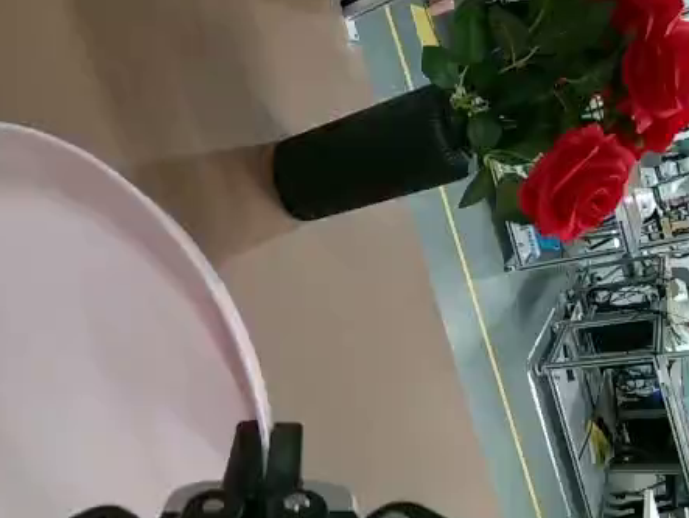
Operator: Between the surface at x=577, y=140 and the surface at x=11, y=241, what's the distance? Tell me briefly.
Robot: From the surface at x=577, y=140 to the surface at x=11, y=241 it is 42.4 cm.
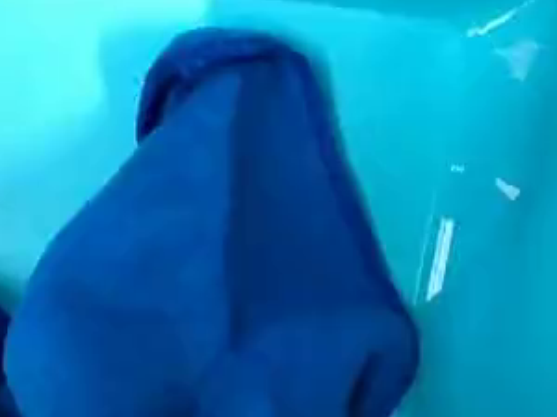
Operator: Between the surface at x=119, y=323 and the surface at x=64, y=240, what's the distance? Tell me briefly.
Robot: From the surface at x=119, y=323 to the surface at x=64, y=240 it is 2.6 cm.
